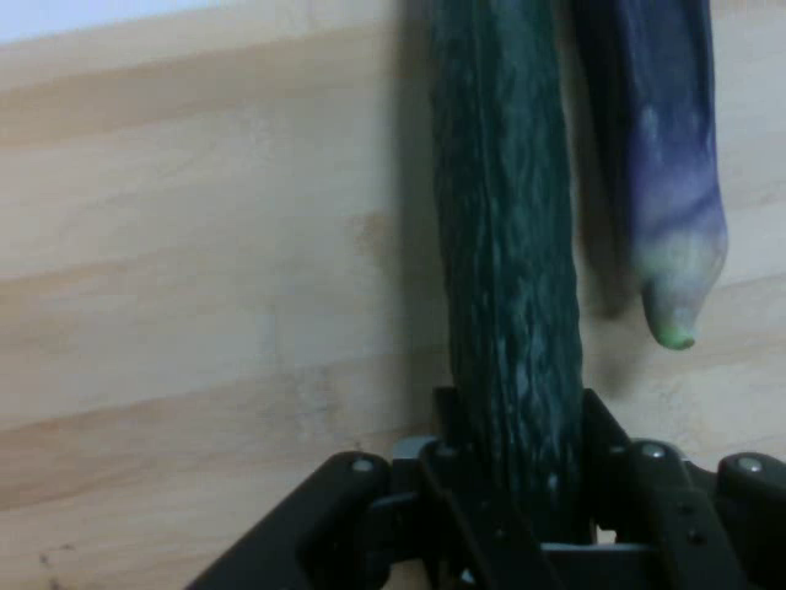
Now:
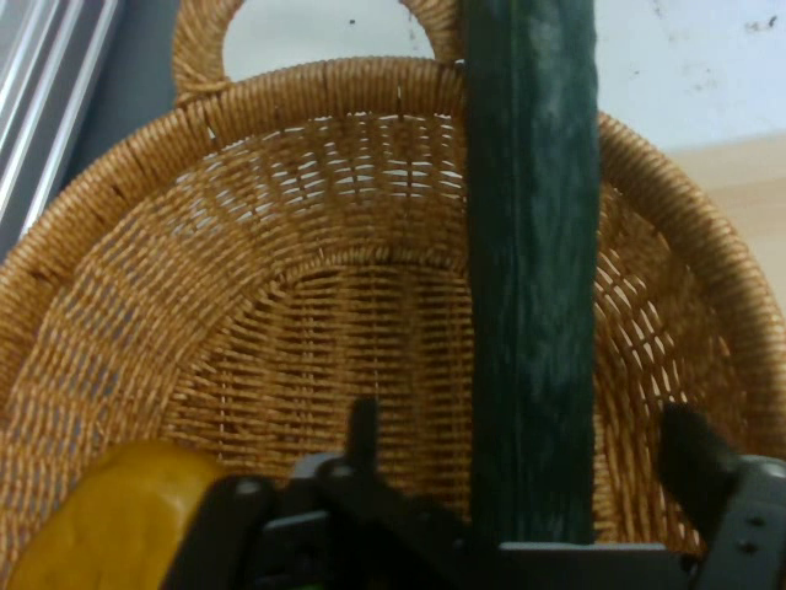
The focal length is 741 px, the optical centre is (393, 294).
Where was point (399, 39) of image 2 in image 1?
out of view
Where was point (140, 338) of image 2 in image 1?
out of view
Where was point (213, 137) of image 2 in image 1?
out of view
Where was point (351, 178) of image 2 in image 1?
out of view
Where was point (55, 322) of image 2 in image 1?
out of view
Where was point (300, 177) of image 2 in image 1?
out of view
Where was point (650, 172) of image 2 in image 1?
out of view
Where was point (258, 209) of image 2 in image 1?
out of view
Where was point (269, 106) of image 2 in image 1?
out of view
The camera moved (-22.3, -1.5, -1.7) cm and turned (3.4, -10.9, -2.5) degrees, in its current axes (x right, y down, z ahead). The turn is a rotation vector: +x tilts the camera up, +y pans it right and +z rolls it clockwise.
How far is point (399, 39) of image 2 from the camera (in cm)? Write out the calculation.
In image 1: out of view, so can't triangulate
Depth ≈ 38.7 cm
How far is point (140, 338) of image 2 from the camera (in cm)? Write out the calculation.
In image 1: out of view, so can't triangulate
Depth ≈ 30.0 cm
